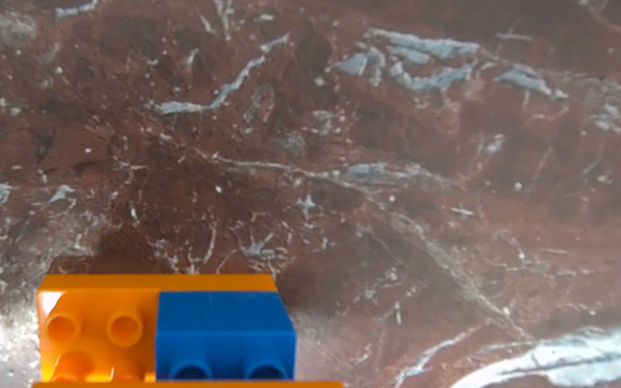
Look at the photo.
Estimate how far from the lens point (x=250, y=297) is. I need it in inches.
4.6 in, roughly.

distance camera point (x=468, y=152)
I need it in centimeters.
I'd estimate 13.8 cm.

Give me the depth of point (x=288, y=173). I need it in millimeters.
I'd say 126 mm.

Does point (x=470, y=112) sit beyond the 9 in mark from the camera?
nope

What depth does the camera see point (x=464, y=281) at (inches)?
Roughly 5.8 in from the viewpoint.

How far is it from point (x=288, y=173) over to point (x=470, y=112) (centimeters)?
5.0 cm

